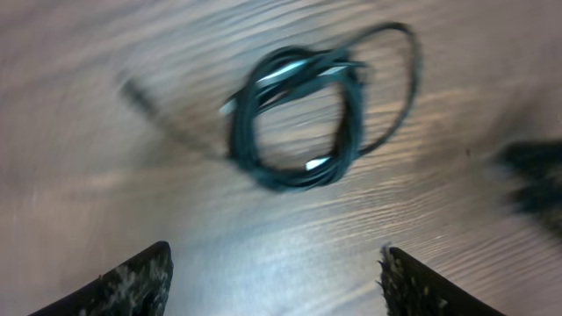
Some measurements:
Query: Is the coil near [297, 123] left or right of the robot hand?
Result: Right, judging by the image.
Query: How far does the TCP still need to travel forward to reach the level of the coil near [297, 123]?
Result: 147 mm in the pointing direction.
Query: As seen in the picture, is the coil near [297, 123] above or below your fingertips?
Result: In the picture, the coil near [297, 123] is above the fingertips.
